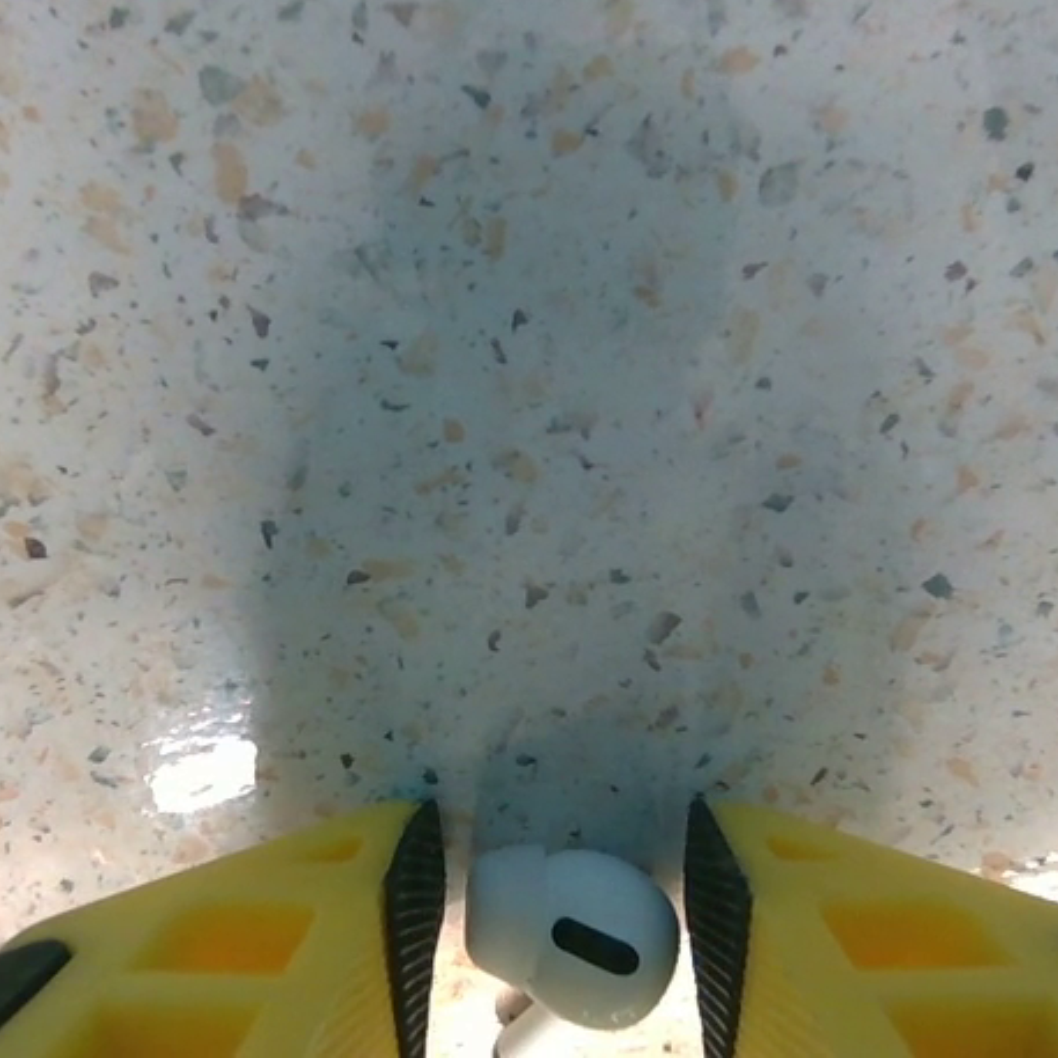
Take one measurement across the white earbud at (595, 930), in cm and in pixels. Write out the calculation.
Physical size ≈ 2.0 cm
Edges: (476, 959), (674, 912)
Size in pixels = √((674 - 476)² + (959 - 912)²) = 204 px
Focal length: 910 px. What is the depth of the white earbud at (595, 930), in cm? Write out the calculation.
Distance = focal length × physical size / size in pixels = 910 × 2.0 / 204 = 8.9 cm
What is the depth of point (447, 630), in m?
0.085
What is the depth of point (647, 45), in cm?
7.0
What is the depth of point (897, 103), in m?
0.071
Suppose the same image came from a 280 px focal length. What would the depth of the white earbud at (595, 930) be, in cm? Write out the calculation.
Distance = focal length × physical size / size in pixels = 280 × 2.0 / 204 = 2.7 cm
